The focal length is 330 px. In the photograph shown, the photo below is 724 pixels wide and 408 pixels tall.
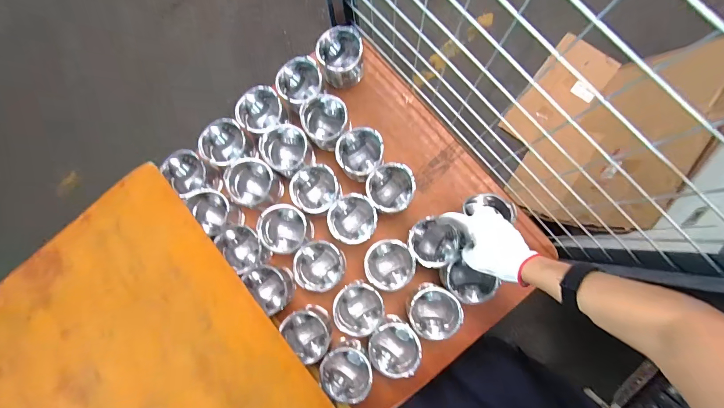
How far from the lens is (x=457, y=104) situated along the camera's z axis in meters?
0.60

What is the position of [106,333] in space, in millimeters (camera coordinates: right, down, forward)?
(-462, 234, 607)

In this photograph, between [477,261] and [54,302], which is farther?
[54,302]

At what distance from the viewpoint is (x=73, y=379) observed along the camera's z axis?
602mm

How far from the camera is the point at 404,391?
664mm

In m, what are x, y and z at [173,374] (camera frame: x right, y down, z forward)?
(-0.335, 0.303, 0.597)

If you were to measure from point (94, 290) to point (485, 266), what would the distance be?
699 mm

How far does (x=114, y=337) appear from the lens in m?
0.60

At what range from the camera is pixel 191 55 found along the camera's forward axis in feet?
5.78

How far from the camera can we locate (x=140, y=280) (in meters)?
0.61

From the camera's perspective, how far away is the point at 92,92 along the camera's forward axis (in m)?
1.40

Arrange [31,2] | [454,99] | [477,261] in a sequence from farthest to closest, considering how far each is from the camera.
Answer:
[31,2] → [454,99] → [477,261]

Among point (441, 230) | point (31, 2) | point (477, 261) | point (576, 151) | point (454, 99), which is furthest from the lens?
point (31, 2)

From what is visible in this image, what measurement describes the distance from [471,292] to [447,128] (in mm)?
333

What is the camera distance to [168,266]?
0.60m

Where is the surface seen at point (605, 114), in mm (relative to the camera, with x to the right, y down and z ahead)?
(836, -306, 1151)

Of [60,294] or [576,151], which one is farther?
[576,151]

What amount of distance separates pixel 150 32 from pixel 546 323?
212.7 cm

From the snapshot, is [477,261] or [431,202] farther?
[431,202]

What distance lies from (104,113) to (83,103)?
100 mm

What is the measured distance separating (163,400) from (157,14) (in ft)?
5.79

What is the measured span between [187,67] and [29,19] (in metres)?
0.58

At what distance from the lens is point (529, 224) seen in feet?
2.22
